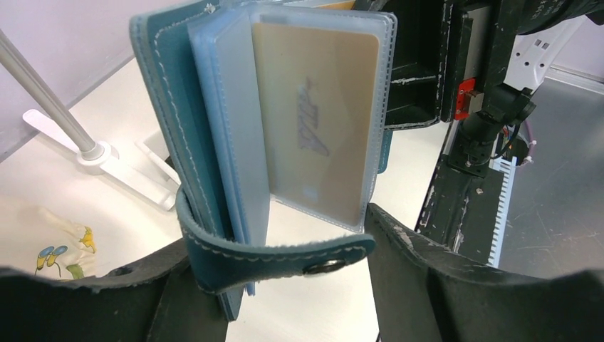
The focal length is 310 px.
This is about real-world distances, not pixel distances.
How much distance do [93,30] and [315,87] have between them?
724mm

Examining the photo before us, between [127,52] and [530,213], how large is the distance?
35.14 inches

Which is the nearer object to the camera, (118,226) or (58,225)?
(58,225)

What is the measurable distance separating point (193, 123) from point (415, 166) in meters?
0.537

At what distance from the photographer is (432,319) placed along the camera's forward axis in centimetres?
6.8

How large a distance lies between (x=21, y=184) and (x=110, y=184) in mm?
149

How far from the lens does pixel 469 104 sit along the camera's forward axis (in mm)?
137

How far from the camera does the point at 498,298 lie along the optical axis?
0.149 feet

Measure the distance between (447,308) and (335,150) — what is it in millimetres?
78

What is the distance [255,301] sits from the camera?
17.04 inches

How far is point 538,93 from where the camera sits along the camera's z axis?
0.672 m

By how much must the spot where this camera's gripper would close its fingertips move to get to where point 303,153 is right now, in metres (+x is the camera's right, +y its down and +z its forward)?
(0.001, -0.027, -0.015)

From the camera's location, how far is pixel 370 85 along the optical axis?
0.107 metres

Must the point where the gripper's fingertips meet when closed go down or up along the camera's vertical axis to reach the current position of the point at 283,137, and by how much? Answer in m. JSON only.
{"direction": "up", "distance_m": 0.033}

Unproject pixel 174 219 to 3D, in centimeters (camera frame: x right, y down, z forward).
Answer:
(-21.4, 7.7, 49.4)

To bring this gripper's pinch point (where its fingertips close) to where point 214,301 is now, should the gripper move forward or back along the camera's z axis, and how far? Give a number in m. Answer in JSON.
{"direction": "back", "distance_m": 0.046}

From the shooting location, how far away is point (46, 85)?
40.9cm

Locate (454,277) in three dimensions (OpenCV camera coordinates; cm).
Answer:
(3.1, 2.2, 6.5)

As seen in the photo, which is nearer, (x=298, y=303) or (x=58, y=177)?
(x=298, y=303)

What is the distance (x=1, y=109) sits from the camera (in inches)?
21.12

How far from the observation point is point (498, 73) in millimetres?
130

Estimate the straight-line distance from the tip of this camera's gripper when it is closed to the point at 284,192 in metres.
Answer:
0.013

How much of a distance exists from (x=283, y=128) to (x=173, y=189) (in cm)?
44.4

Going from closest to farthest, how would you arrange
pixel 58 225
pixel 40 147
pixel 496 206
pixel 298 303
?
pixel 58 225 → pixel 298 303 → pixel 496 206 → pixel 40 147

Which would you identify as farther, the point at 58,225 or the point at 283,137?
the point at 58,225

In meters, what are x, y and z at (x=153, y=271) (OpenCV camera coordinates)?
(-0.037, 0.024, 0.074)

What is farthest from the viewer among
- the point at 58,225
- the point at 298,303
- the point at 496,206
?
the point at 496,206
